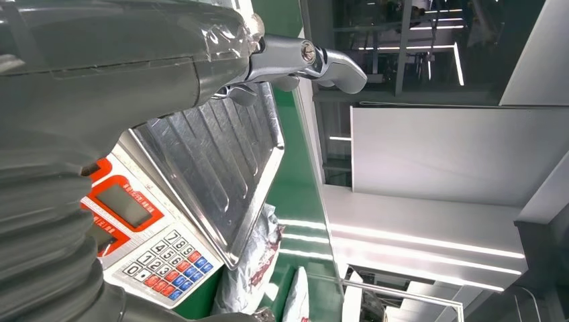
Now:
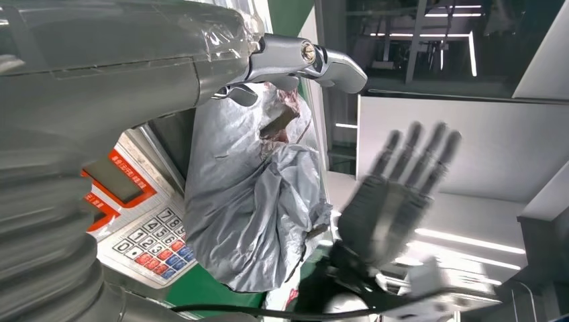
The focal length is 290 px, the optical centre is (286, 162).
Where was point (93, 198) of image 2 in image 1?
[106, 225]
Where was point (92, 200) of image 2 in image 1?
[105, 226]
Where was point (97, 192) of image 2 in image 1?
[109, 219]
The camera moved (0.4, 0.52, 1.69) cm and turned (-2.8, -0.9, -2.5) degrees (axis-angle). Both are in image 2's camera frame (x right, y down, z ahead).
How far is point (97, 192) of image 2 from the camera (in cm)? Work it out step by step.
Match in image 1: (109, 219)
Lens distortion: small
Corrected for the turn = (109, 219) rotated by (2.8, 0.9, 2.5) degrees = (115, 196)
Shift in x = 115 − 97 = 18 px
Pixels from centre = 115 − 286 = -171 px
Depth = (focal length × move right − pixels from centre × move ahead) / shift = (290 × 0.4 − (-171) × 1.69) / 18 = (116 − (-288.99)) / 18 = 404.99 / 18 = 22.5 cm
